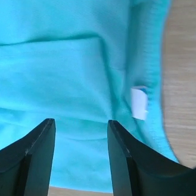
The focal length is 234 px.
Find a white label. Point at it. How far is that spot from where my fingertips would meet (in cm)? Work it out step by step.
Where the fingertips would meet: at (79, 123), depth ≈ 14.9 cm
White label: at (138, 102), depth ≈ 20.0 cm
Ahead = object depth − fingertip depth = 20.0 − 14.9 = 5.1 cm
Right of the fingertips ≈ 4.9 cm
Down from the fingertips ≈ -1.2 cm
Total distance = √(ahead² + right² + down²) = √(5.1² + 4.9² + (-1.2)²) = 7.2 cm
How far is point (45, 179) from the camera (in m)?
0.117
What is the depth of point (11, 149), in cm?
9.2
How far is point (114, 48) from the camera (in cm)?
18.6
